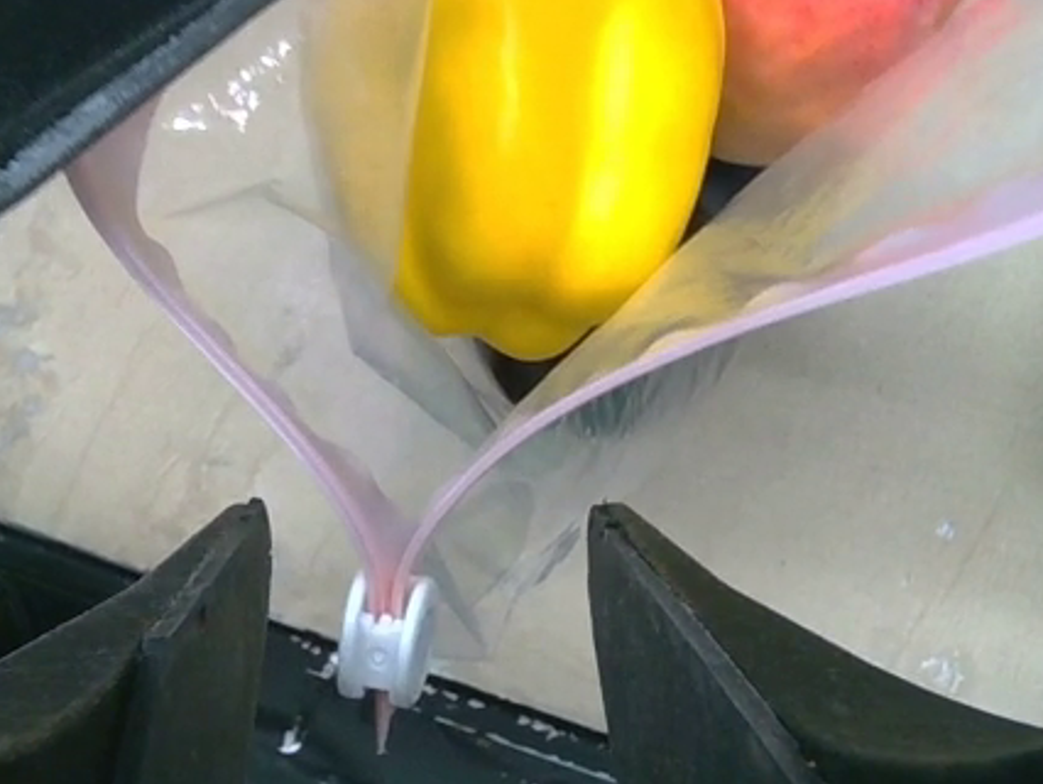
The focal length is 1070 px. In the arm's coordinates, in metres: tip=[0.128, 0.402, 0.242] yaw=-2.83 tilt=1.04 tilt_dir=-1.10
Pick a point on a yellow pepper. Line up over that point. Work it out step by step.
Yellow pepper: at (579, 28)
Spot straight below the gripper: (611, 577)
Error right in the picture ≈ 0.021 m, ignoring height (the point only appears left of the landing spot because of the viewpoint)
Error up in the picture ≈ 0.088 m
Picture right, in the arm's axes = (cos(yaw), sin(yaw)) = (cos(-2.83), sin(-2.83)) = (-0.952, -0.307)
Picture up, in the arm's axes = (-sin(yaw), cos(yaw)) = (0.307, -0.952)
Move = error right × picture right + error up × picture up = 0.021 × (-0.952, -0.307) + 0.088 × (0.307, -0.952) = (0.007, -0.090) m
New position = tip + move = (0.128, 0.402) + (0.007, -0.090) = (0.135, 0.312) m
Distance to move = √(0.007² + (-0.090)²) = 0.090 m
Lined up before the move (within 0.02 m)? 0.090 ≥ 0.02, so no
